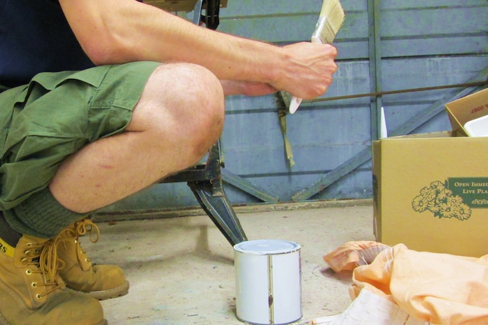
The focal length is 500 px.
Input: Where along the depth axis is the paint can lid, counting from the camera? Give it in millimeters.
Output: 839 mm
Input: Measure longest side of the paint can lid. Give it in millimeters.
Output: 113 mm
